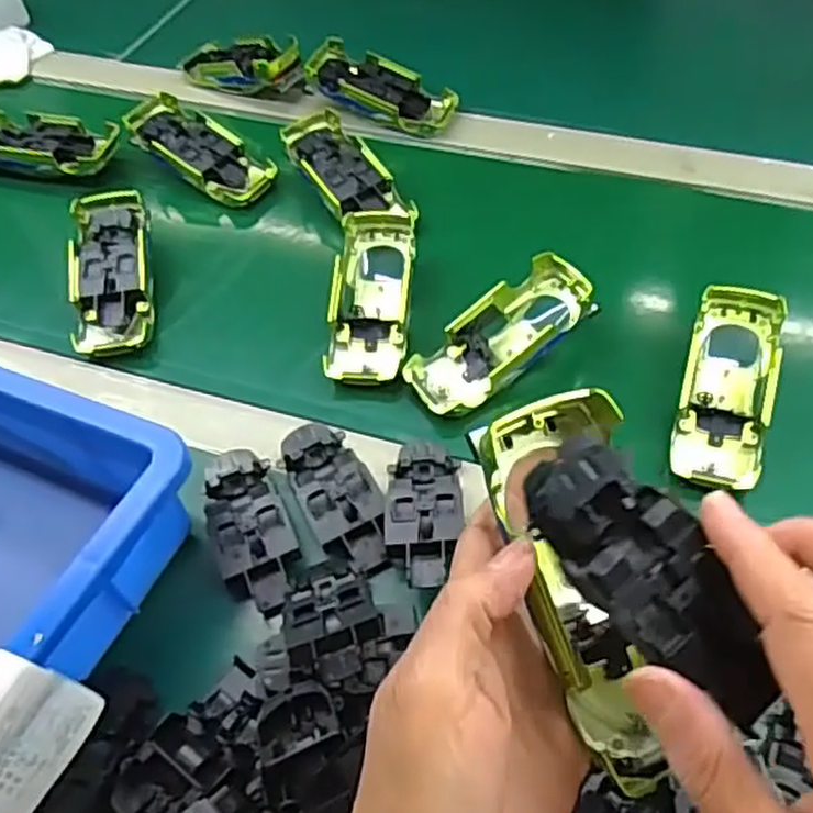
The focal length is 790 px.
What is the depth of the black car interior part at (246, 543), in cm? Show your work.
Endpoints: (223, 452), (277, 614)
True size ~ 9.7 cm
Size in the image = sqrt((277 - 223)**2 + (614 - 452)**2) = 171 px
Distance = focal length * true size / size in the image = 790 * 9.7 / 171 = 44.8 cm
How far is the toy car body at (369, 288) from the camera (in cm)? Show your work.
Endpoints: (378, 212), (361, 384)
True size ~ 12.3 cm
Size in the image = sqrt((378 - 361)**2 + (384 - 212)**2) = 173 px
Distance = focal length * true size / size in the image = 790 * 12.3 / 173 = 56.2 cm
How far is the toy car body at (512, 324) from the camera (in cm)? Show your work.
Endpoints: (422, 403), (579, 271)
True size ~ 13.8 cm
Size in the image = sqrt((579 - 422)**2 + (403 - 271)**2) = 205 px
Distance = focal length * true size / size in the image = 790 * 13.8 / 205 = 53.2 cm
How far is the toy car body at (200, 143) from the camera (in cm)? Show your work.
Endpoints: (138, 104), (263, 195)
True size ~ 13.1 cm
Size in the image = sqrt((263 - 138)**2 + (195 - 104)**2) = 155 px
Distance = focal length * true size / size in the image = 790 * 13.1 / 155 = 66.8 cm
